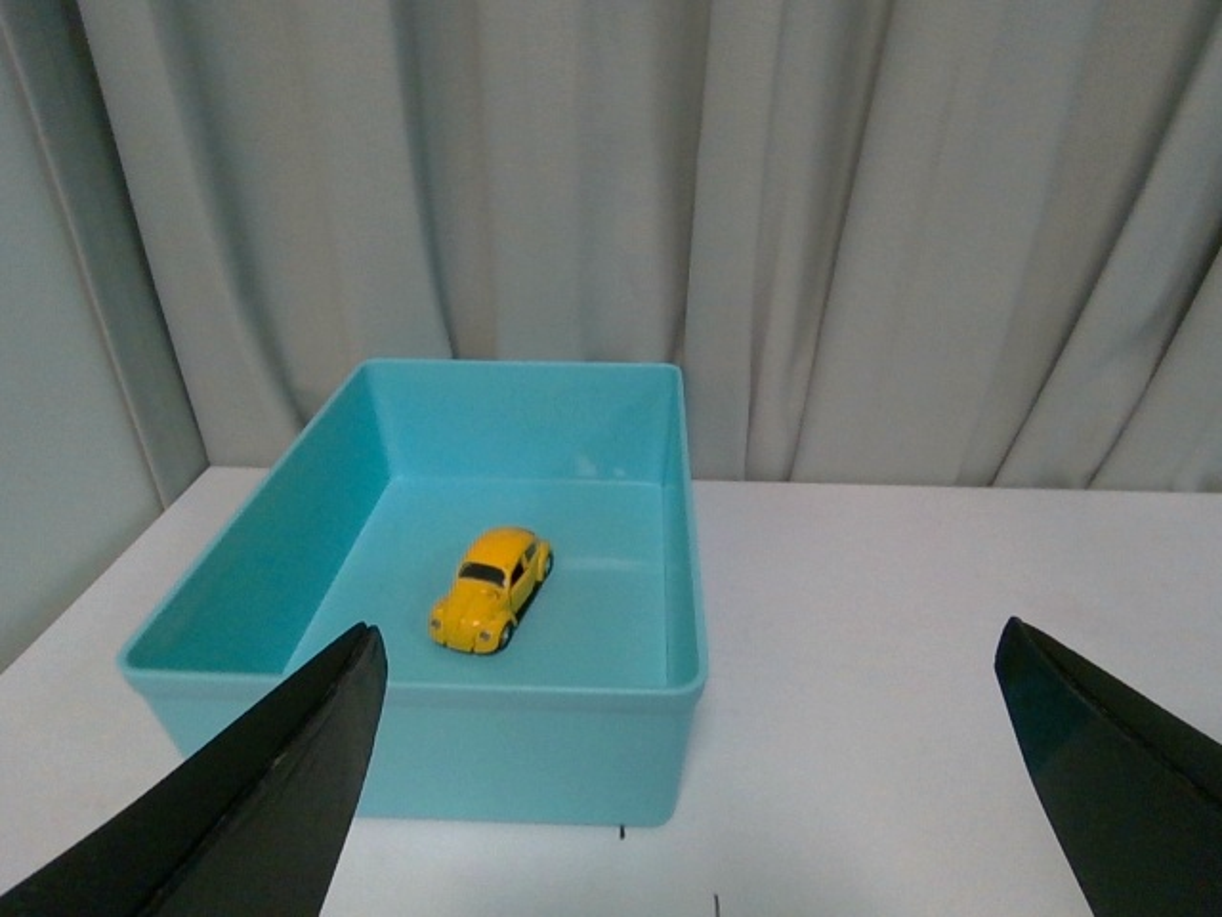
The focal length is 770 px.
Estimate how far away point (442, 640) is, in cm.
43.2
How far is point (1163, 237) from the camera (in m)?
0.46
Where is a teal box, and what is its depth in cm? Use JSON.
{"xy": [422, 486], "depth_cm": 59.0}
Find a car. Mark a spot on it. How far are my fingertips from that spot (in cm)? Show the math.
Where the fingertips would meet: pixel (677, 630), depth ≈ 10.2 cm
Car: pixel (506, 564), depth ≈ 43.6 cm
Forward = object depth - fingertip depth = 43.6 - 10.2 = 33.4 cm
Right of the fingertips ≈ -6.8 cm
Down from the fingertips ≈ 3.3 cm
Total distance = sqrt(forward^2 + right^2 + down^2) = sqrt(33.4^2 + (-6.8)^2 + 3.3^2) = 34.2 cm
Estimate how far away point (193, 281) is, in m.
0.51
